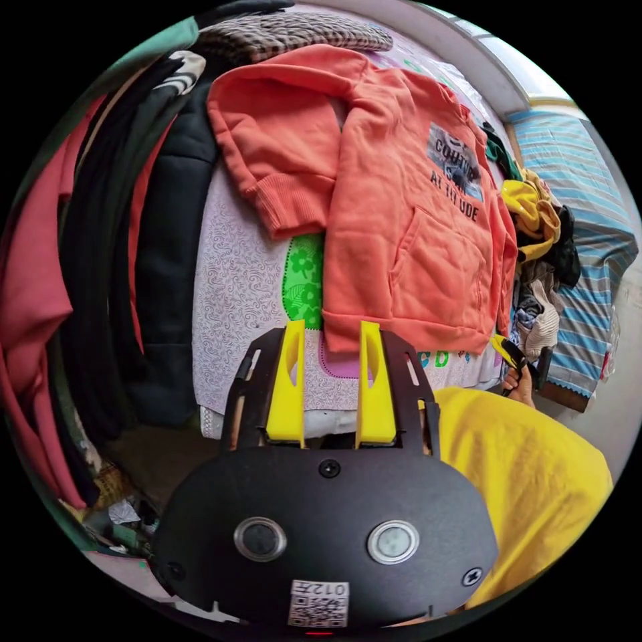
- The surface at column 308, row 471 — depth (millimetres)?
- Around 47 millimetres.
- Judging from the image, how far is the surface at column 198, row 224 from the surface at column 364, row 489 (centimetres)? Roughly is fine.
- My estimate is 35 centimetres.
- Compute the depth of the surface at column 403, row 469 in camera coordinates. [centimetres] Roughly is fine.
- That's 5 centimetres.
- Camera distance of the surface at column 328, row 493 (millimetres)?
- Its depth is about 41 millimetres.
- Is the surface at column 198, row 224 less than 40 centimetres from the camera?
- yes
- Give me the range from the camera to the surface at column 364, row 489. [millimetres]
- It's roughly 42 millimetres from the lens.
